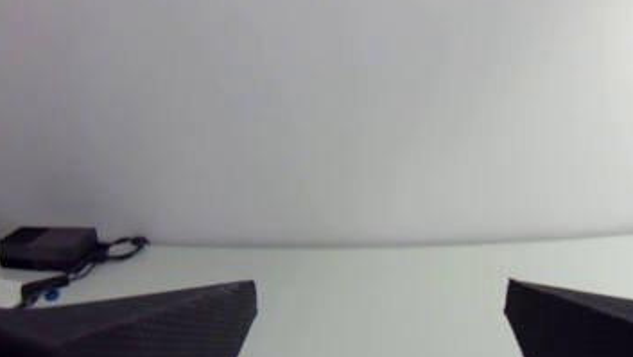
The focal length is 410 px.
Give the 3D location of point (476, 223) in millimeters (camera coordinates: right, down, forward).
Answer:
(332, 94, 804)

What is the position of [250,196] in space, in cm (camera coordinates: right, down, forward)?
(-13.4, 3.6, 81.4)

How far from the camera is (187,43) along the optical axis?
738 millimetres

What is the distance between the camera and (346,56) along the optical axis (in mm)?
730

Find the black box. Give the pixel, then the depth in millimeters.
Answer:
(47, 244), 703 millimeters

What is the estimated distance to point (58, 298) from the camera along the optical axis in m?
0.608

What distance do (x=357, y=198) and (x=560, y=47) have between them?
525 millimetres

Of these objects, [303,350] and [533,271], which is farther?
[533,271]

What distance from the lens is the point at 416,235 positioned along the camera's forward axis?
817 millimetres

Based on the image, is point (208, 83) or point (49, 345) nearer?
point (49, 345)

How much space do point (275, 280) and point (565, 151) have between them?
0.649 metres

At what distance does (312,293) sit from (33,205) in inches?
29.84

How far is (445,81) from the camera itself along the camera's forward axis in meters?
0.731

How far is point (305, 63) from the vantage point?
0.738 meters

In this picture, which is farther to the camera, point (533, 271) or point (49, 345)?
point (533, 271)

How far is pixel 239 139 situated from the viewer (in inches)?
30.85

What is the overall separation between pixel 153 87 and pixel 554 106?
821mm

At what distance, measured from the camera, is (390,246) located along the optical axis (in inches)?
32.42
